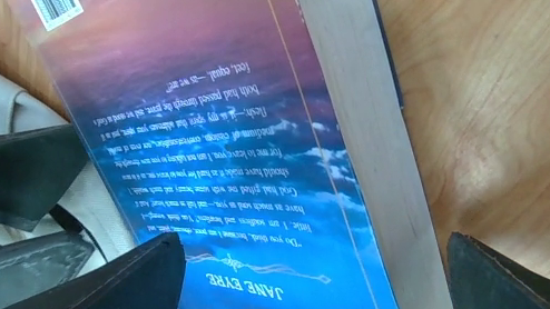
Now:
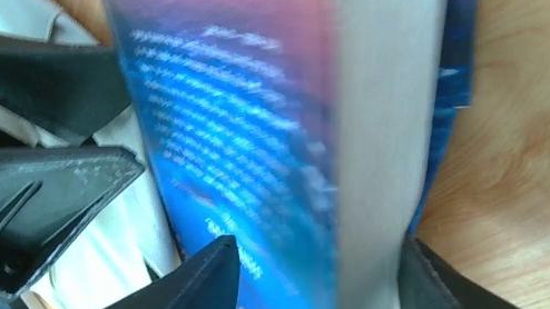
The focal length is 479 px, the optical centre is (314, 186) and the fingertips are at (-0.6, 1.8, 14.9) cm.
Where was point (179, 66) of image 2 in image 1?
[147, 133]
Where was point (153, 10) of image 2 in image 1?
[109, 94]
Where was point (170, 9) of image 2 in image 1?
[127, 85]
